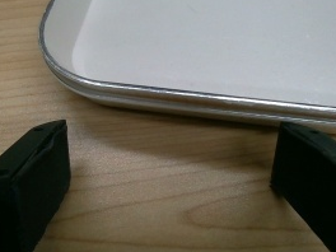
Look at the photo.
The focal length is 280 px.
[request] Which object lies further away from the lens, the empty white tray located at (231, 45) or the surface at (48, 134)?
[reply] That's the empty white tray located at (231, 45).
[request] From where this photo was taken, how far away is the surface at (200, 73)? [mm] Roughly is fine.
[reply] Around 122 millimeters.
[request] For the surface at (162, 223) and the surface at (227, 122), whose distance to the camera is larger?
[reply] The surface at (227, 122) is farther.
